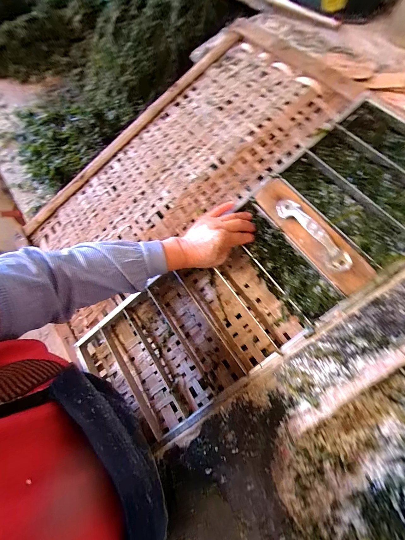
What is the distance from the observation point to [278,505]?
31.2 cm

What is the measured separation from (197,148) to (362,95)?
0.30 meters

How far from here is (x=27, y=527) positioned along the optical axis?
0.14 metres

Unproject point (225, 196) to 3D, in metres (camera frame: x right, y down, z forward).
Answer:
(0.044, -0.144, 0.456)

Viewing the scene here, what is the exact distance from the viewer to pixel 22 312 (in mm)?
258

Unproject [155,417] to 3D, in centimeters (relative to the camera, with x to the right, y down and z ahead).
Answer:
(-8.6, 26.6, 41.7)

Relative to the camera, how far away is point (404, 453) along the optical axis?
0.28m

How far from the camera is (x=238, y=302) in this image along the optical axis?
41.4cm

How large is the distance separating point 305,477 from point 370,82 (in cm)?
68.0

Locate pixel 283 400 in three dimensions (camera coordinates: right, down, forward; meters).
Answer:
(0.116, 0.187, 0.332)

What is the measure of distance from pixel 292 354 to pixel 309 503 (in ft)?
0.58

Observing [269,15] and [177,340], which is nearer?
[177,340]

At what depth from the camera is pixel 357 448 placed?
296mm

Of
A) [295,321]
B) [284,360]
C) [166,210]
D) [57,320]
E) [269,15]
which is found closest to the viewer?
[57,320]

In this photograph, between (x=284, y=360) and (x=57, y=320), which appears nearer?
(x=57, y=320)

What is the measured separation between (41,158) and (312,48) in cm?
78.0

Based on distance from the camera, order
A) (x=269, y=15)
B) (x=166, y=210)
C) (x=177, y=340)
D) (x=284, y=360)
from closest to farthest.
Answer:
(x=284, y=360) → (x=177, y=340) → (x=166, y=210) → (x=269, y=15)

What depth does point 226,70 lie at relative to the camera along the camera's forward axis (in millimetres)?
543

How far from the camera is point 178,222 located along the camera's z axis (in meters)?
0.46

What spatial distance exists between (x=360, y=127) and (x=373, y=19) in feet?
1.18

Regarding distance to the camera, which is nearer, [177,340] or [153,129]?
[177,340]

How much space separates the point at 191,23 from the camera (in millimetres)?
692

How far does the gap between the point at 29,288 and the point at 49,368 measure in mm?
93
